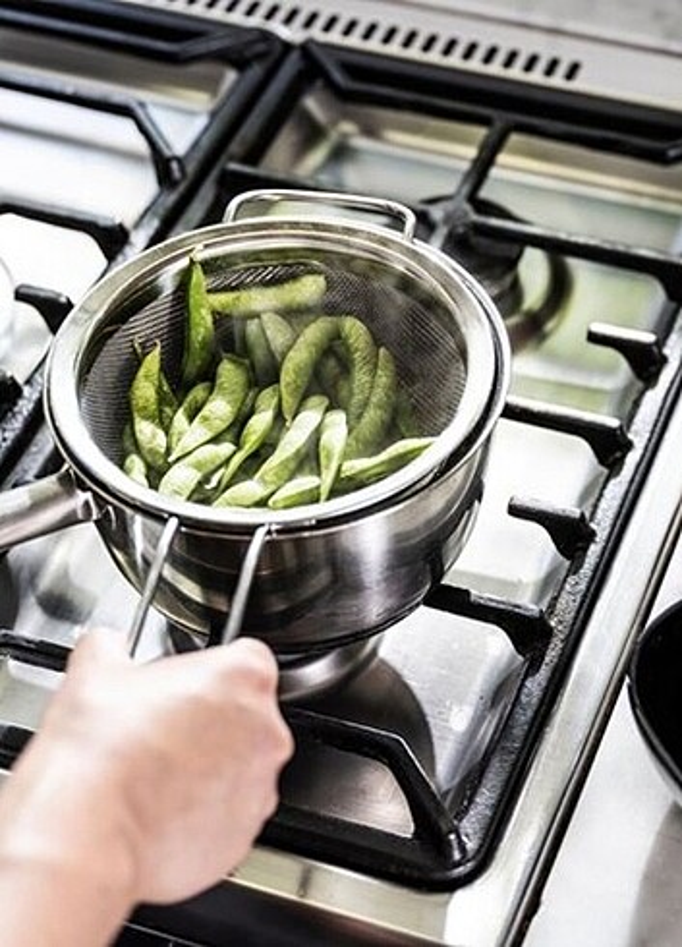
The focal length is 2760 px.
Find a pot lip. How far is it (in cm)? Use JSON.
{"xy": [281, 236], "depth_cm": 111.0}
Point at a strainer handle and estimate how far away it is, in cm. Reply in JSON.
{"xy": [325, 201], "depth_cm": 113.4}
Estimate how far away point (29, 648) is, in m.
1.075
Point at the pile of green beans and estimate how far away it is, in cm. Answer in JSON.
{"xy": [269, 401], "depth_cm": 108.8}
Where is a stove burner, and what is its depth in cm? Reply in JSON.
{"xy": [505, 271], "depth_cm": 126.5}
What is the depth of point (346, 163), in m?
1.352
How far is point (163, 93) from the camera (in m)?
1.387
